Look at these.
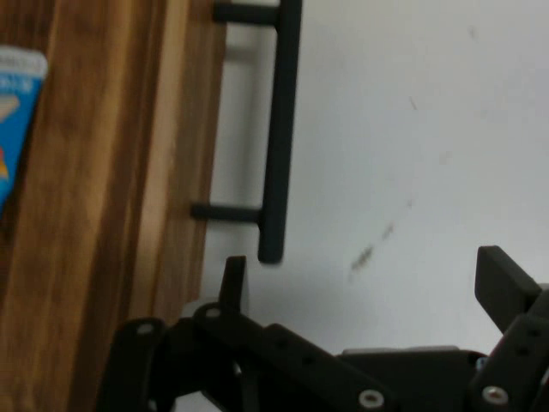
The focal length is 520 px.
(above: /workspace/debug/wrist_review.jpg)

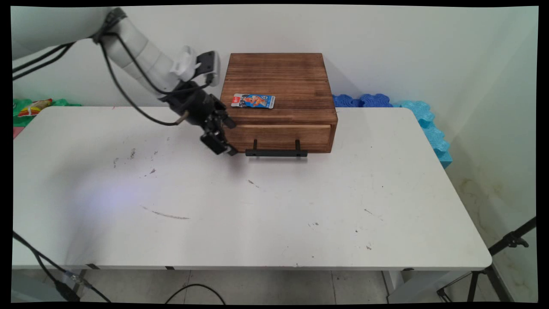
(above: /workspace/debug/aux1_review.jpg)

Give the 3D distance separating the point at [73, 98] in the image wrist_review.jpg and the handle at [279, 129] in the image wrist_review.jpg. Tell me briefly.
They're about 11.4 centimetres apart.

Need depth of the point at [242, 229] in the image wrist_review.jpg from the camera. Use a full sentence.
The point at [242, 229] in the image wrist_review.jpg sits about 35.7 centimetres away.

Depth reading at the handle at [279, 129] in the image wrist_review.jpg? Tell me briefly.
That's 30.1 centimetres.

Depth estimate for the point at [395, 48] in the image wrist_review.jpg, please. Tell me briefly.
I'd say 37.9 centimetres.

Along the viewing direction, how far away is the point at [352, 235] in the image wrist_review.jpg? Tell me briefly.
It's 35.4 centimetres away.

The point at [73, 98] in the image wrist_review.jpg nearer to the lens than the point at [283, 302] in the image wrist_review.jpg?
Yes

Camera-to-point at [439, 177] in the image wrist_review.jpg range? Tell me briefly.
Looks like 35.9 centimetres.

